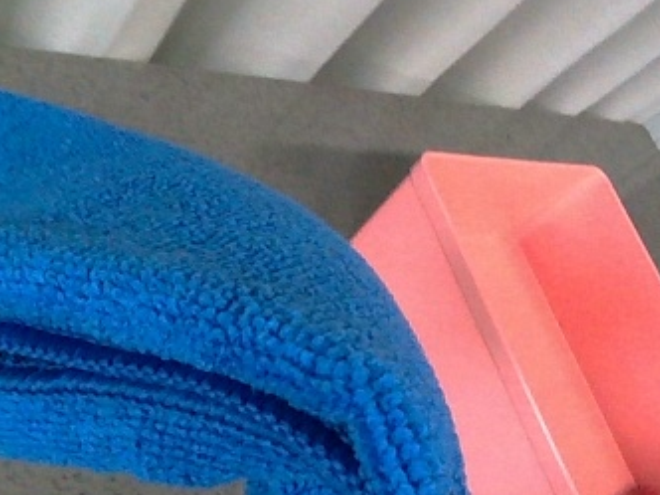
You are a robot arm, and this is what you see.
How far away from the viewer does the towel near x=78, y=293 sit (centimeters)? Roughly 10.4 centimeters
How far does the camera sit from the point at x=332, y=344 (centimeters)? Roughly 8.8 centimeters
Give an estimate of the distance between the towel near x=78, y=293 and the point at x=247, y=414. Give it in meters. Roughly 0.028 meters
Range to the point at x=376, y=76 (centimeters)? Roughly 76.5 centimeters
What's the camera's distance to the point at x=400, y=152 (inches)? Roughly 29.2 inches
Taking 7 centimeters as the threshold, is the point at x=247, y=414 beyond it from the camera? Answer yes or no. Yes
